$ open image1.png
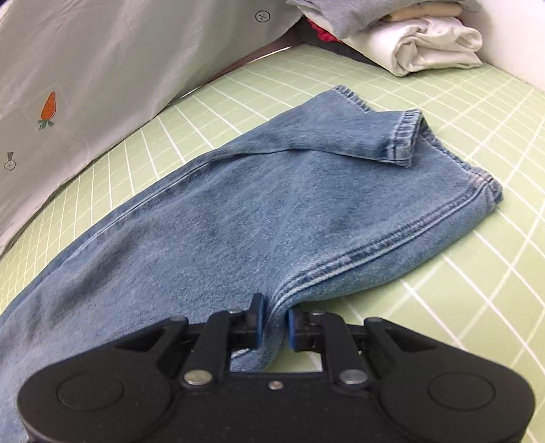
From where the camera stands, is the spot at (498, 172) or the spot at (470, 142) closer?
The spot at (498, 172)

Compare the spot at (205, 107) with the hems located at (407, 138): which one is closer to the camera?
The hems located at (407, 138)

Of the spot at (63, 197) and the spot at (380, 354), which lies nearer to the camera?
The spot at (380, 354)

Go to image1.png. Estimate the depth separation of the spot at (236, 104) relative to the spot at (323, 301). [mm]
221 mm

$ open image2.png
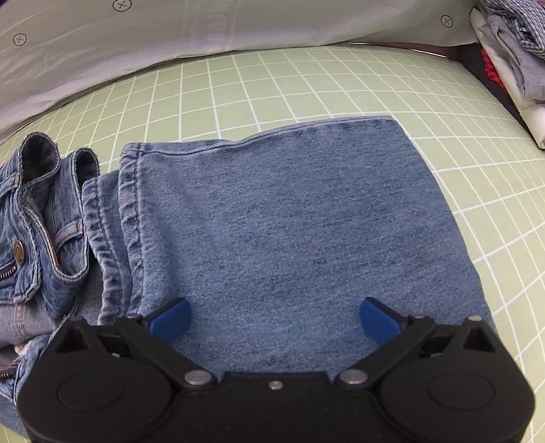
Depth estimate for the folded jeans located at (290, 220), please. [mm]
168 mm

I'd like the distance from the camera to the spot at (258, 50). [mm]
358 mm

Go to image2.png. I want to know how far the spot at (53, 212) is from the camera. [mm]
149 mm

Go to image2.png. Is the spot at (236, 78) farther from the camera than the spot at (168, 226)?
Yes

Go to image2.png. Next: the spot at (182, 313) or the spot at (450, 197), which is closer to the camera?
The spot at (182, 313)

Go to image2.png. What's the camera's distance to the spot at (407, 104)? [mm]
281 mm

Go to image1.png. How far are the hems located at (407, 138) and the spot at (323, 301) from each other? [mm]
138 mm

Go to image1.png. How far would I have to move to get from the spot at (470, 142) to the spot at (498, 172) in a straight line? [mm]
48 mm

